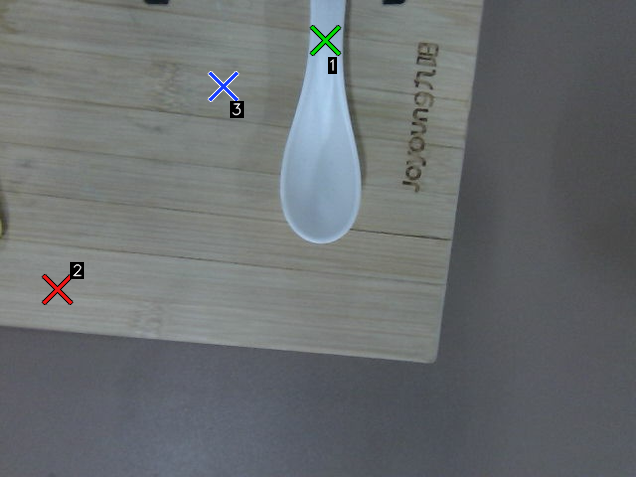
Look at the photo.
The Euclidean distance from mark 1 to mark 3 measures 5 cm.
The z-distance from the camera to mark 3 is 21 cm.
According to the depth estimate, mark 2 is 22 cm from the camera.
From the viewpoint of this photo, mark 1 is 20 cm away.
